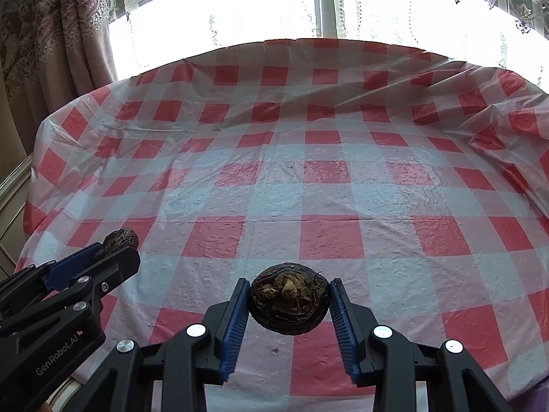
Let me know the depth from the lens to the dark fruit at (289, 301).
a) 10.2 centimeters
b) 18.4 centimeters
a)
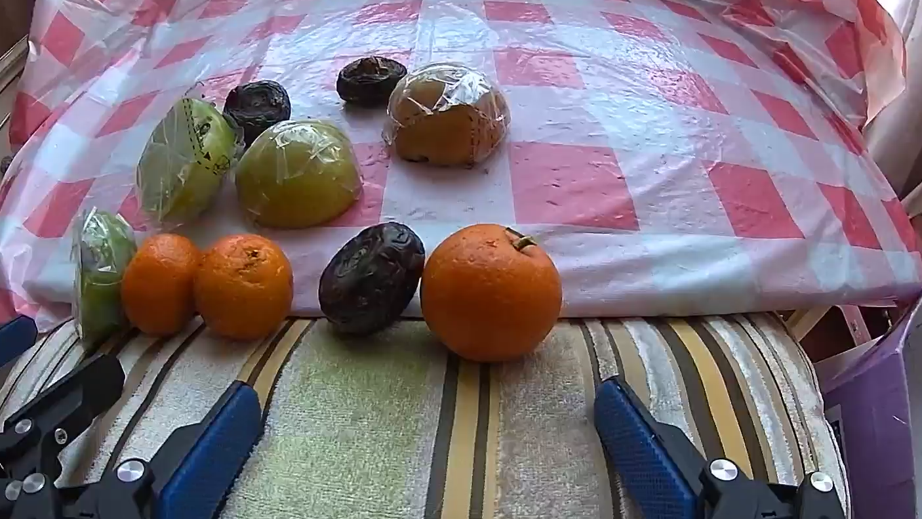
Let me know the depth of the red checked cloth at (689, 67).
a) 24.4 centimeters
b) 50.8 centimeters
a)
